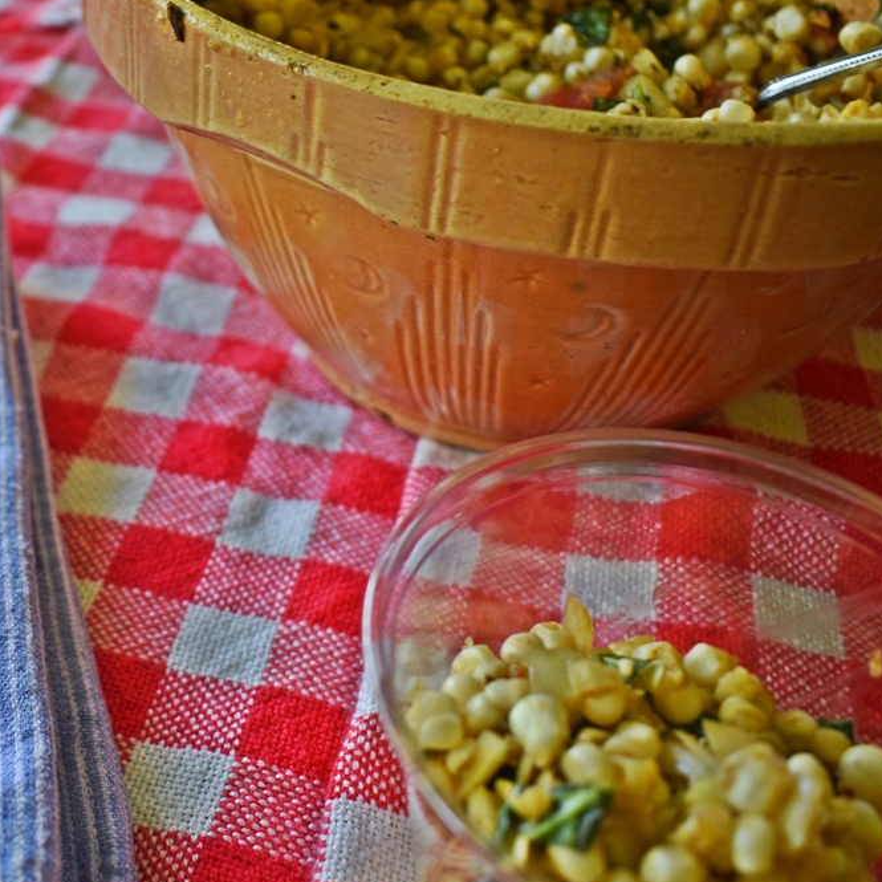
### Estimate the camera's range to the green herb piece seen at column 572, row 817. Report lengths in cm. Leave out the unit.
30.7

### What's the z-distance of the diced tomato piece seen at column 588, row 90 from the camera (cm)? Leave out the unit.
42.0

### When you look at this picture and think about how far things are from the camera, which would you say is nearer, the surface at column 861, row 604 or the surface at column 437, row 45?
surface at column 861, row 604

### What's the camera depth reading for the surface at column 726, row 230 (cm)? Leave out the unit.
33.3

